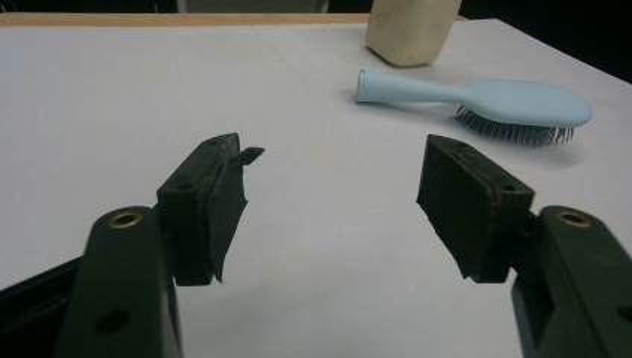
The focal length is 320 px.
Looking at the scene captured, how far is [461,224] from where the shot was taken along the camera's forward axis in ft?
0.292

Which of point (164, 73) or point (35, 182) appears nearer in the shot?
point (35, 182)

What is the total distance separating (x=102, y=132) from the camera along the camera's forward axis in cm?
23.4

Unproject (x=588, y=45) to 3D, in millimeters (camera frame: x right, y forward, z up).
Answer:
(563, 666, 277)

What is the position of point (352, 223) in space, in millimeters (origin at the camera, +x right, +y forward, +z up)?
(24, 212, -28)

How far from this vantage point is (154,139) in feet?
0.779

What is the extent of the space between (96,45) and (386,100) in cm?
29.6

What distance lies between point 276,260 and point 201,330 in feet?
0.169

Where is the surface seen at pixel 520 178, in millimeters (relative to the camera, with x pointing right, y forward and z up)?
(178, 280, 1)

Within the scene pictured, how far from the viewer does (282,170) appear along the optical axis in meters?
0.237

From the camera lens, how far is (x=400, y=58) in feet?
1.279

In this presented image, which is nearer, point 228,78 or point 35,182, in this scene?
point 35,182

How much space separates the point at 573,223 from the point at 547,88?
0.316m

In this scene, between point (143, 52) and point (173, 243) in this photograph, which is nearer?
point (173, 243)

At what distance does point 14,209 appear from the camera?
0.178 meters

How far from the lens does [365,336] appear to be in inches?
6.35

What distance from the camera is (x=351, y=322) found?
0.165m

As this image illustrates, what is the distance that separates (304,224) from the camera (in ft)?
0.672

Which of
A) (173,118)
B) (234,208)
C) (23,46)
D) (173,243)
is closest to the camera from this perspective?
(173,243)

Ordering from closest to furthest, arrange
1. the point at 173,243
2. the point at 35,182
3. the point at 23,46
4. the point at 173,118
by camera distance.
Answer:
1. the point at 173,243
2. the point at 35,182
3. the point at 173,118
4. the point at 23,46

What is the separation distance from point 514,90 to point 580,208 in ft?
0.405

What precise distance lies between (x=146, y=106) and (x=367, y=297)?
0.740 feet

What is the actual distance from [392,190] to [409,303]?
0.289 ft
